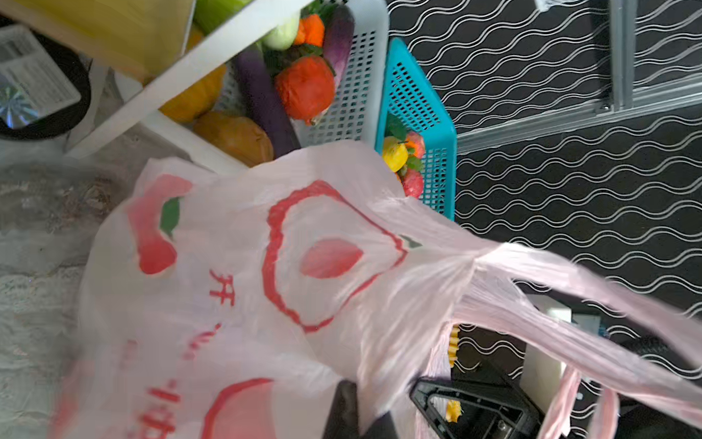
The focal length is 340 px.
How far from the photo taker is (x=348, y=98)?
1.511 feet

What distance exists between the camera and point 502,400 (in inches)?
9.66

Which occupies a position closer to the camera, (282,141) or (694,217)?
(282,141)

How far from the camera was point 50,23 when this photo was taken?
5.60 inches

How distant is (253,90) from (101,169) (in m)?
0.160

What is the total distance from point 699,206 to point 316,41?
695mm

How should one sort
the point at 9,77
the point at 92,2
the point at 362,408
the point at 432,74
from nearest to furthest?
1. the point at 362,408
2. the point at 92,2
3. the point at 9,77
4. the point at 432,74

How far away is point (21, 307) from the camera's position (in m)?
0.248

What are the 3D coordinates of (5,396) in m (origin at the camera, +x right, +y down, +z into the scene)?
(-0.227, 0.109, 0.239)

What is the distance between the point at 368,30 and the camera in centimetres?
49.0

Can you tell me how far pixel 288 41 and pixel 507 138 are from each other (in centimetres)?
61.5

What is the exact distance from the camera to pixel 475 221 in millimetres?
823

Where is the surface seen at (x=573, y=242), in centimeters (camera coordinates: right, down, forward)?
(45.2, 4.3, 67.7)

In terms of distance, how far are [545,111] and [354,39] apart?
0.495 m

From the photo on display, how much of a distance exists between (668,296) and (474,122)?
0.483 metres

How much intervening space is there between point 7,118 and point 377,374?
0.291 m

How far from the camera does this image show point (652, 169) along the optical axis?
62.6 cm

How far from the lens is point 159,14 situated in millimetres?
173

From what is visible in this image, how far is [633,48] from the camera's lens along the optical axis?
0.511 metres

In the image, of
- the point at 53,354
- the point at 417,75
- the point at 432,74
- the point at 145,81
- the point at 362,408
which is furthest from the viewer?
the point at 432,74

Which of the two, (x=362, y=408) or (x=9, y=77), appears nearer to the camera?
(x=362, y=408)

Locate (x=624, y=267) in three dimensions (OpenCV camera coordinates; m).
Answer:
(0.507, 0.083, 0.616)

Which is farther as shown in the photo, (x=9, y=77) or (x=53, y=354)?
(x=53, y=354)
